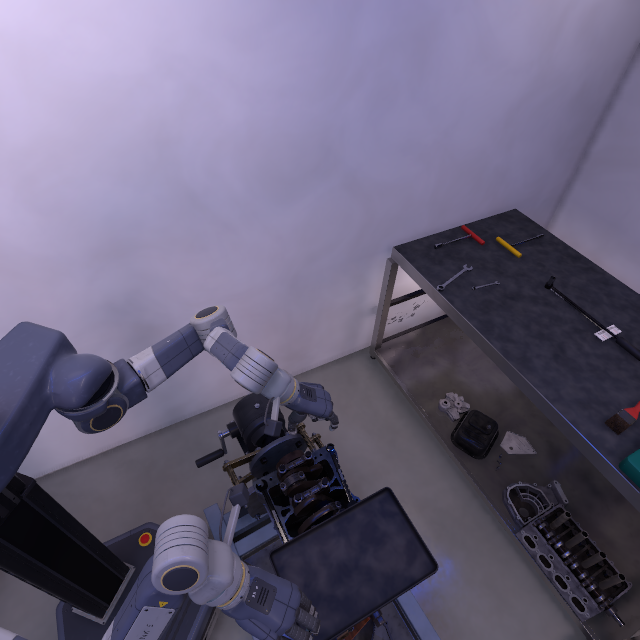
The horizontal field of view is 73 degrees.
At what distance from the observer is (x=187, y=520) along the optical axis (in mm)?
545

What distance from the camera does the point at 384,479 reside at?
206.4 centimetres

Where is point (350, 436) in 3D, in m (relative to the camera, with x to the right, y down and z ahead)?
(0.156, 0.597, 2.211)

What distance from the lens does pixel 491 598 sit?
5.720ft

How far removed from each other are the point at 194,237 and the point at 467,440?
1.519 meters

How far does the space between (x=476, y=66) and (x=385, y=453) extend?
1.724 metres

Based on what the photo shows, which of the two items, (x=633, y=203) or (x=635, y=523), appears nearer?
(x=635, y=523)

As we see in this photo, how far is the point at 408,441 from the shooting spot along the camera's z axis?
86.74 inches

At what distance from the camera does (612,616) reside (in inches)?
60.33

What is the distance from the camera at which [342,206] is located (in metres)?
1.770

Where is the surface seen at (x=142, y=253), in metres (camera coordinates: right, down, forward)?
(-0.612, -0.229, 1.487)

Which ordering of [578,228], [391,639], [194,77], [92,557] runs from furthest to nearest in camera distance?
[578,228]
[391,639]
[92,557]
[194,77]

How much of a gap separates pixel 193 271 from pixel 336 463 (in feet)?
3.045

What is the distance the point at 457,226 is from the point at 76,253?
68.37 inches

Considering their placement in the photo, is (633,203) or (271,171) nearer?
(271,171)

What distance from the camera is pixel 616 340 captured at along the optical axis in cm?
162.4

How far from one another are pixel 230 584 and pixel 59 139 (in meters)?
1.167

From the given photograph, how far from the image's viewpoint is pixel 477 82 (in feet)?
5.470

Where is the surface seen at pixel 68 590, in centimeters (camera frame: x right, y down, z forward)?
(-70.5, 75.8, 120.9)

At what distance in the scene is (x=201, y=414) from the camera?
7.443 ft

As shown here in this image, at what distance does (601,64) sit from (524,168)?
504 millimetres

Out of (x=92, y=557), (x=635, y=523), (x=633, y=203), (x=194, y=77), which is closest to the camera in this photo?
(x=194, y=77)
